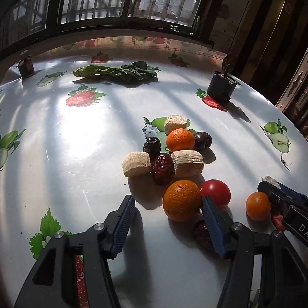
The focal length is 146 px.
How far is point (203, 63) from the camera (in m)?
0.468
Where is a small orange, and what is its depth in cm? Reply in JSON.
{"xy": [258, 206], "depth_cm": 12.5}
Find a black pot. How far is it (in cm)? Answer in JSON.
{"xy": [221, 89], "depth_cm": 28.1}
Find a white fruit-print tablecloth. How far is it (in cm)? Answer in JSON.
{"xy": [79, 147], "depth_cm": 14.6}
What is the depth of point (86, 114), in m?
0.181
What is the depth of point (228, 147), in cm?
20.6
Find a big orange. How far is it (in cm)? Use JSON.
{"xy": [182, 200], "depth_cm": 10.4}
